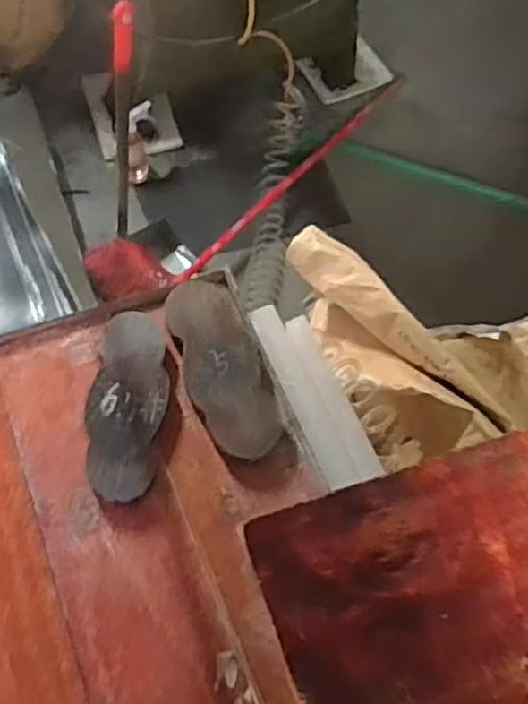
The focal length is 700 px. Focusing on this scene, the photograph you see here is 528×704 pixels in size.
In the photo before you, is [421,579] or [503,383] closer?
[421,579]

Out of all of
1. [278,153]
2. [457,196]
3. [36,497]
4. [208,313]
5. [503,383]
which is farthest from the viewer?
[278,153]

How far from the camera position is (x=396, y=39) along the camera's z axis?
1977mm

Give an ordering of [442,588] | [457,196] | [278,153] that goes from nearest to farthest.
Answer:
[442,588] → [457,196] → [278,153]

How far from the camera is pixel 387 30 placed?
6.481 ft

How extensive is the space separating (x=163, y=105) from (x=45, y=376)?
1.201 metres

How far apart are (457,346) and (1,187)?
35.40 inches

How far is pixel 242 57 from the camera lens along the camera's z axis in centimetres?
172.1

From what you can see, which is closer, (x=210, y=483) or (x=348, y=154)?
(x=210, y=483)

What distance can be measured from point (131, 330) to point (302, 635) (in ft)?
1.257

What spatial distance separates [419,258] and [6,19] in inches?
47.91

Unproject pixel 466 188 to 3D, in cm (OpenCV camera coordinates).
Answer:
(41.6, -34.6, 151.3)

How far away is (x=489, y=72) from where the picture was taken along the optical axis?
190.0 centimetres

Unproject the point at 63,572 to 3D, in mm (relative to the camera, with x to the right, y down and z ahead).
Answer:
(-198, 213, 667)

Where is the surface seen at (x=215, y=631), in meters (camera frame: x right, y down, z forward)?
(-0.050, 0.263, 0.671)

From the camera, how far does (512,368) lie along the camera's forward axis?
1091mm

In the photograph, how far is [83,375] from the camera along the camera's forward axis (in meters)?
0.748

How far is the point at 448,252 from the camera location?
152.1cm

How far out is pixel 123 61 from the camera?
0.991 metres

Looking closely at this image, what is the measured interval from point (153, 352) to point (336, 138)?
1.207 m

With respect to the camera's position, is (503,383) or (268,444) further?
(503,383)

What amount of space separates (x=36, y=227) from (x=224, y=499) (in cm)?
82.9

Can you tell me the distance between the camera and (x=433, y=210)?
159.2cm
